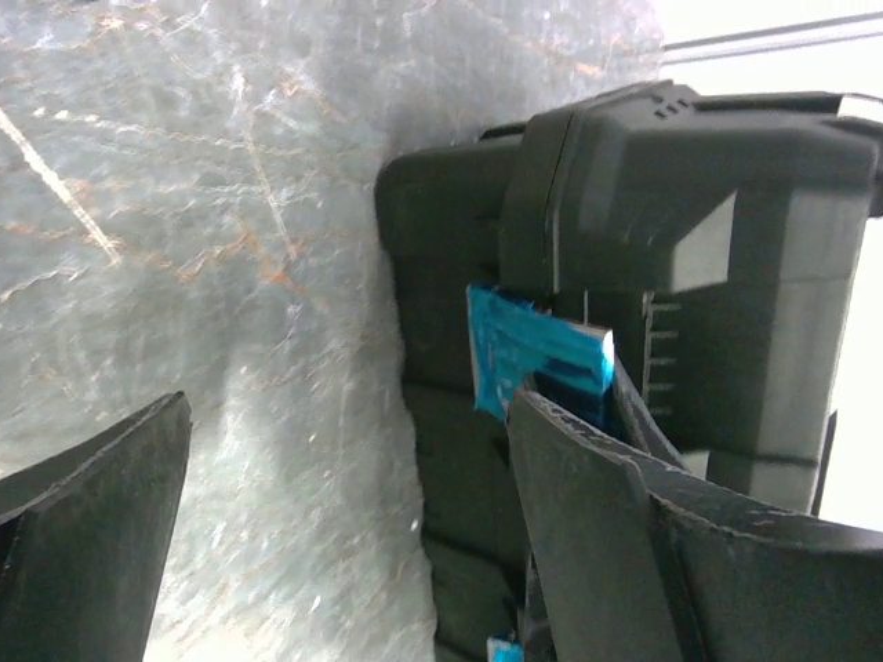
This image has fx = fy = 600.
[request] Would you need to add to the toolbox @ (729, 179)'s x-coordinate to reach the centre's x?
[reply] No.
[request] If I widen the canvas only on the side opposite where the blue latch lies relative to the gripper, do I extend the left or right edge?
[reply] Left.
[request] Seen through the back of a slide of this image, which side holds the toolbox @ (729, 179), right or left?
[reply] Left.
